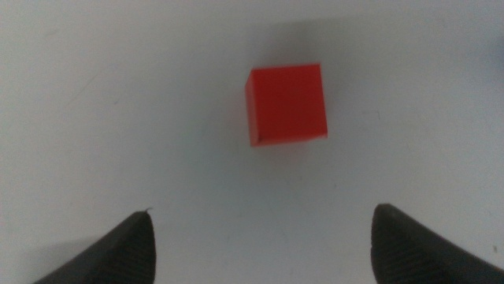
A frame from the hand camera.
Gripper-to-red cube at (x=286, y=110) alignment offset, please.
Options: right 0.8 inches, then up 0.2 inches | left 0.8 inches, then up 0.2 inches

right 0.8 inches, then up 0.2 inches

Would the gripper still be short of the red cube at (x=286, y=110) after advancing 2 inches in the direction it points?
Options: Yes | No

Yes

